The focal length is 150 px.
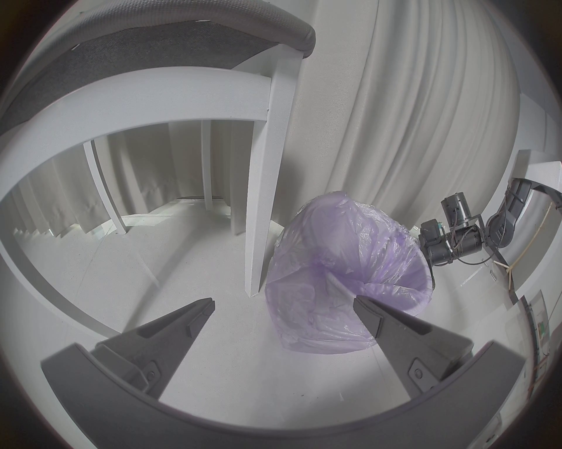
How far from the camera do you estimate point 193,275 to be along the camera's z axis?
0.35 metres

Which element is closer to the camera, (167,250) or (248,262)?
(248,262)

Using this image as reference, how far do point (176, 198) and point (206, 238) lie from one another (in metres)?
0.24

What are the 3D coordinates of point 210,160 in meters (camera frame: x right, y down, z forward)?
(-0.226, -0.209, 0.444)

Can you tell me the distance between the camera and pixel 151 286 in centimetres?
29.2

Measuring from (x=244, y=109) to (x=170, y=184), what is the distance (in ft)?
1.72

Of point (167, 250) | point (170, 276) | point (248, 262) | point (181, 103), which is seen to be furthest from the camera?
point (167, 250)

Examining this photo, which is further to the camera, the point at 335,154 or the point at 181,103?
the point at 335,154

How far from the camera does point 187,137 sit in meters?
0.40

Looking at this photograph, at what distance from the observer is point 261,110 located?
4.27 inches

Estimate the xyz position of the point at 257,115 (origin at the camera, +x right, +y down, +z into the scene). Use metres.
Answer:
(-0.019, -0.092, 0.109)

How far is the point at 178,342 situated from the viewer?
5.3 centimetres

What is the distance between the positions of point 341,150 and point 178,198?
24.41 inches

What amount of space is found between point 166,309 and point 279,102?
0.43m

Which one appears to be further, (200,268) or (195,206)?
(195,206)

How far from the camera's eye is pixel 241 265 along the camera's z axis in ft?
1.31

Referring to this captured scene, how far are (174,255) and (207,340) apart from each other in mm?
253

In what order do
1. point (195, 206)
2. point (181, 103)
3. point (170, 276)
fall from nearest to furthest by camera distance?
1. point (181, 103)
2. point (170, 276)
3. point (195, 206)

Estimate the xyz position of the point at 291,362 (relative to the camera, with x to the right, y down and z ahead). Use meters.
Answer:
(0.022, 0.278, 0.238)

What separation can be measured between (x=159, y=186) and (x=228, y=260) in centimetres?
36.4

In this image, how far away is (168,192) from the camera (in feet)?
1.55

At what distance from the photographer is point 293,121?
0.34 meters

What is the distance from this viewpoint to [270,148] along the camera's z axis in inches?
5.21
